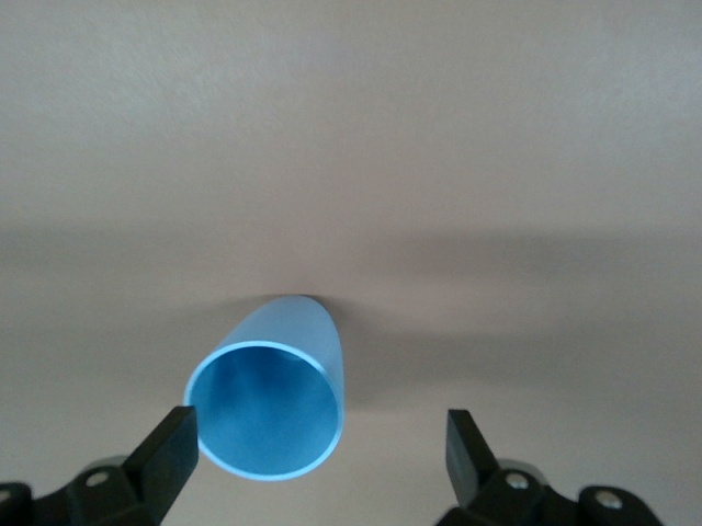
In this picture, how far from the camera is the blue cup at pixel (267, 391) (inches)?
~10.6 in
lateral offset of the blue cup at pixel (267, 391) from the gripper fingers (inches)?
left: 1.7 in
